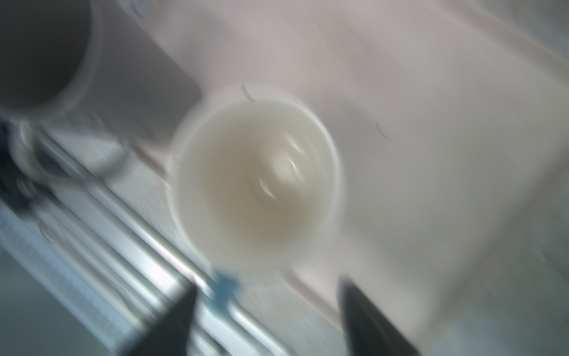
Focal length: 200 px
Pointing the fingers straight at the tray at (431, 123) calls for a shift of 0.146 m right and 0.049 m up.
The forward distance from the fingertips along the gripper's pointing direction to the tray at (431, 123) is 0.114 m.
